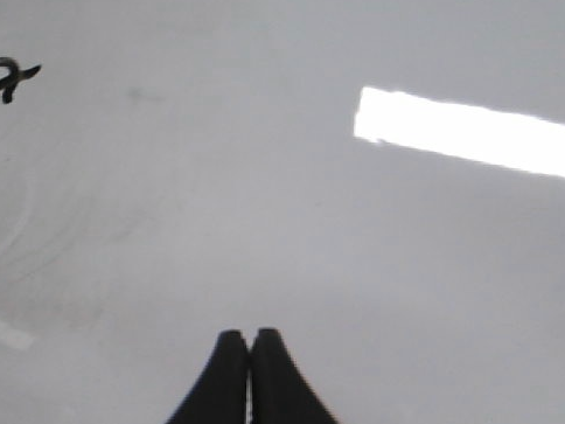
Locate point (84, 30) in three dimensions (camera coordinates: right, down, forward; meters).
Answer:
(-0.080, -0.073, 0.229)

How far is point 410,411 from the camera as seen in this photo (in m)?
0.167

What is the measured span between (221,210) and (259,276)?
0.088 ft

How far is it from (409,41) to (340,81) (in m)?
0.028

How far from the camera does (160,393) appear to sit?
0.587 ft

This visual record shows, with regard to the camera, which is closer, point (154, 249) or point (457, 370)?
point (457, 370)

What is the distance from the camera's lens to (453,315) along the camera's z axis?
174 mm

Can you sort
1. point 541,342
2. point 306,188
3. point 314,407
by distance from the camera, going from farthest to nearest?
1. point 306,188
2. point 541,342
3. point 314,407

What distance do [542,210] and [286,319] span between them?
8.5 centimetres

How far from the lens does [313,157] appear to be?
196 mm

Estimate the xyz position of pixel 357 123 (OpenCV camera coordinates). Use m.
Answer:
(0.026, -0.030, 0.198)

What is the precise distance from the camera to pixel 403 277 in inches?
7.05

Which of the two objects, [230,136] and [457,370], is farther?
[230,136]

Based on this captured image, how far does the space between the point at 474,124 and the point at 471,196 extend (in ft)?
0.083

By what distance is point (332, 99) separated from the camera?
0.663 ft

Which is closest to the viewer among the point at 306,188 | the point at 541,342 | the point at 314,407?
the point at 314,407

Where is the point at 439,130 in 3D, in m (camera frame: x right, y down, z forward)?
(0.052, -0.027, 0.193)

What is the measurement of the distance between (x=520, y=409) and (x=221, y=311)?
3.59 inches

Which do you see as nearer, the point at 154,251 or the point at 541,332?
the point at 541,332

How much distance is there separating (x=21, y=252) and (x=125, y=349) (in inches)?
2.15

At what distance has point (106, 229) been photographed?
7.86 inches

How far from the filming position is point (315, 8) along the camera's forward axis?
8.48 inches

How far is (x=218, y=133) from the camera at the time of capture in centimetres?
20.5
